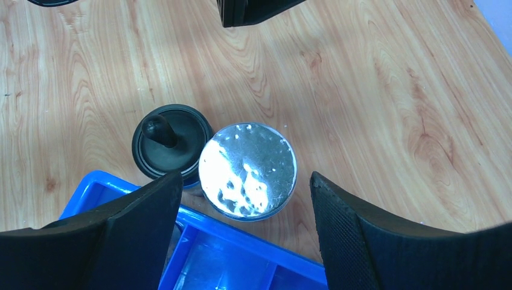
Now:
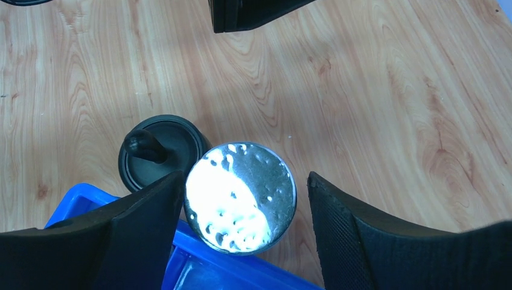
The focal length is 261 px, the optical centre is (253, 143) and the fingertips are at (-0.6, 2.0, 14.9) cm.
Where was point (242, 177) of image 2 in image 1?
[249, 152]
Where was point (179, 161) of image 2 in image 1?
[187, 145]
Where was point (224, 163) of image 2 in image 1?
[233, 141]
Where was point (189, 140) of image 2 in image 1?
[196, 126]
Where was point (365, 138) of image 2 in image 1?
[355, 125]
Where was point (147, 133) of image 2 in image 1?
[162, 118]
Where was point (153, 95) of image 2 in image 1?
[154, 91]
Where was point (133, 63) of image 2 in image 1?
[134, 61]
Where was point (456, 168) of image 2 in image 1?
[437, 150]
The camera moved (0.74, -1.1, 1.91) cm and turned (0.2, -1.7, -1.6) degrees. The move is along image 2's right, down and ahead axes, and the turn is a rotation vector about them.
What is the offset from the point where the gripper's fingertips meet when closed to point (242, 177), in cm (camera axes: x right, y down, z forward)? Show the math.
In image 1: (249, 152)
Lens distortion: small
With the camera's turn undone = (249, 152) rotated by (-0.2, 1.7, 1.6) degrees = (256, 153)
Shift in y = 153 − 177 = -24 px
Pixels from centre = 153 − 143 = 10 px
Depth = (focal length × move down − pixels from centre × move ahead) / shift = (261 × (-1.1) − 10 × 1.91) / (-24) = (-287.1 − 19.1) / (-24) = -306.2 / (-24) = 12.8 cm
Right of the camera = (x − centre x) × depth / focal length = (242 − 253) × 12.8 / 261 = -0.5 cm
Down from the camera = (y − centre y) × depth / focal length = (177 − 143) × 12.8 / 261 = 1.7 cm
From the fingertips = (right, down, depth) − fingertips = (-0.5, 1.7, 12.8) − (-0.6, 2.0, 14.9) = (0.1, -0.3, -2.1) cm
Would closing now pinch that exact spot? maybe
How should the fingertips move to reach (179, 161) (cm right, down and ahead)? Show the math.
In image 1: (187, 145)
Lens distortion: small
With the camera's turn undone = (187, 145) rotated by (-0.2, 1.7, 1.6) degrees = (195, 144)
Shift in y = 144 − 161 = -17 px
Pixels from centre = 144 − 143 = 1 px
Depth = (focal length × move down − pixels from centre × move ahead) / shift = (261 × (-1.1) − 1 × 1.91) / (-17) = (-287.1 − 1.91) / (-17) = -289.01 / (-17) = 17.0 cm
Right of the camera = (x − centre x) × depth / focal length = (179 − 253) × 17.0 / 261 = -4.8 cm
Down from the camera = (y − centre y) × depth / focal length = (161 − 143) × 17.0 / 261 = 1.2 cm
From the fingertips = (right, down, depth) − fingertips = (-4.8, 1.2, 17.0) − (-0.6, 2.0, 14.9) = (-4.2, -0.8, 2.1) cm
Would closing now pinch that exact spot? no
